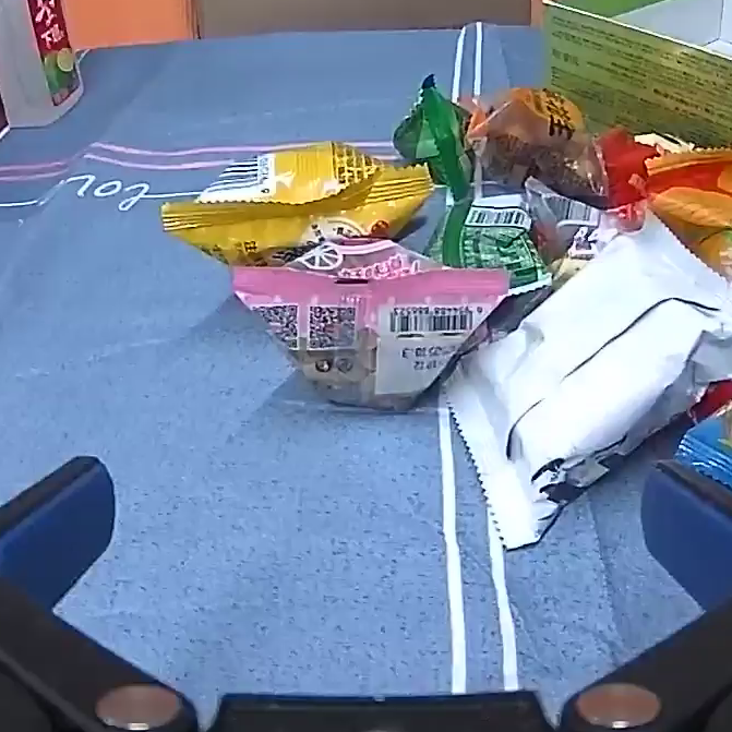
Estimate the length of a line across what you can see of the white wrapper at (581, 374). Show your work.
Physical size ≈ 8.9 cm
Opposite edges: (471, 459), (715, 273)
Size in pixels = √((715 − 471)² + (459 − 273)²) = 307 px
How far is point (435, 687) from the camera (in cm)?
17.7
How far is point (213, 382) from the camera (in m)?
0.273
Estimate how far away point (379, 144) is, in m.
0.416
